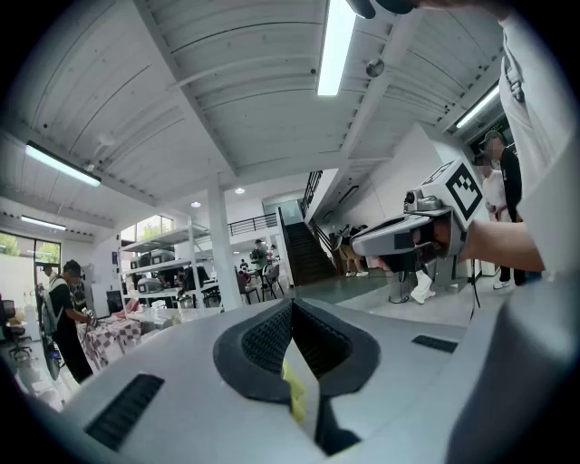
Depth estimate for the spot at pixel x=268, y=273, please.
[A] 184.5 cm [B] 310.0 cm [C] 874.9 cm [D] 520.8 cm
[B] 310.0 cm

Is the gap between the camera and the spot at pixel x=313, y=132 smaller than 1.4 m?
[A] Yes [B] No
[B] No

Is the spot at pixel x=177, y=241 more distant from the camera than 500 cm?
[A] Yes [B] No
[B] No

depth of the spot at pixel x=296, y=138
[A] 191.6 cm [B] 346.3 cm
[A] 191.6 cm

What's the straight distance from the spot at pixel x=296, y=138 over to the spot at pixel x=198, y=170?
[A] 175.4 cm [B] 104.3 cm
[A] 175.4 cm

